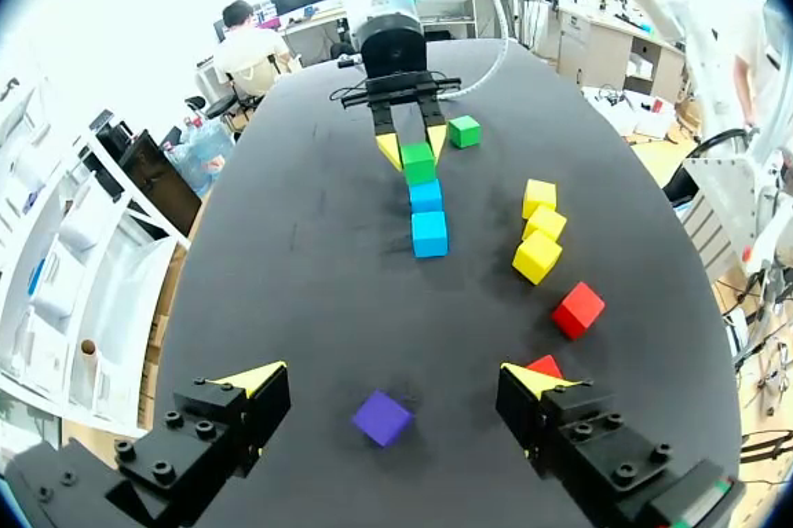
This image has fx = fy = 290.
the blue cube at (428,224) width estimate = 30 mm
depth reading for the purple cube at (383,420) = 178 mm
